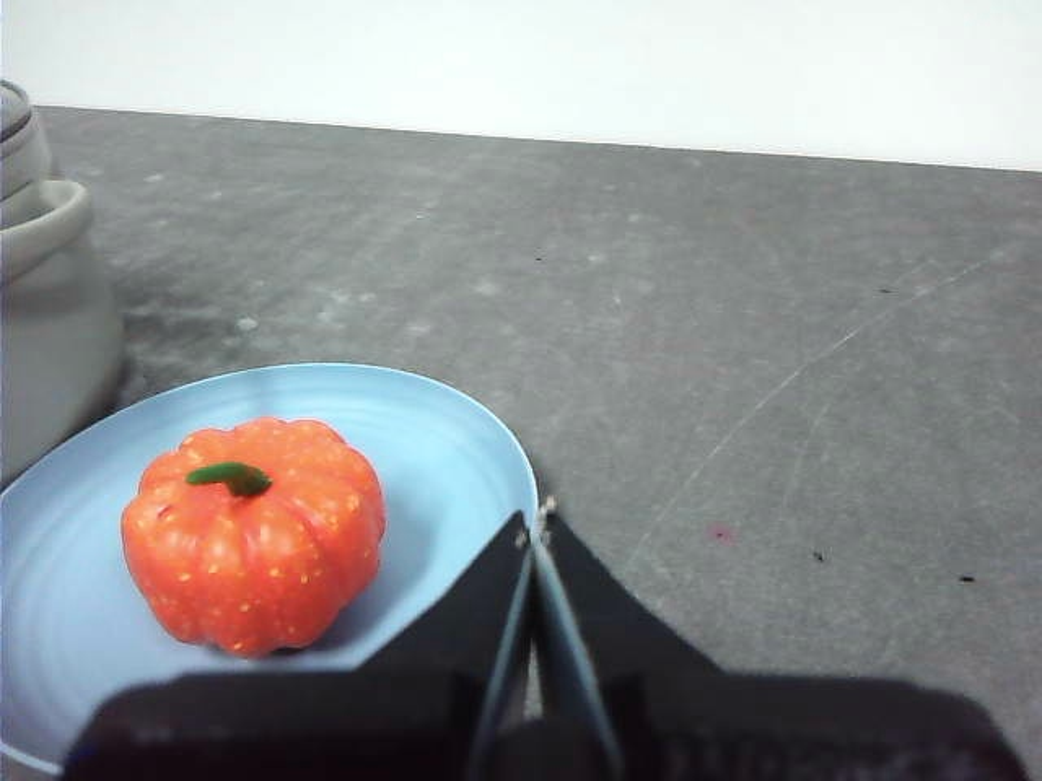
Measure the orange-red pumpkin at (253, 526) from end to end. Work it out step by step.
True span ≈ 7.6 cm
Endpoints: (233, 428), (278, 648)
Span in the image = √((278 - 233)² + (648 - 428)²) = 225 px
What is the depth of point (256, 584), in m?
0.22
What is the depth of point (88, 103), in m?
0.86
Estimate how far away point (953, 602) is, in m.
0.27
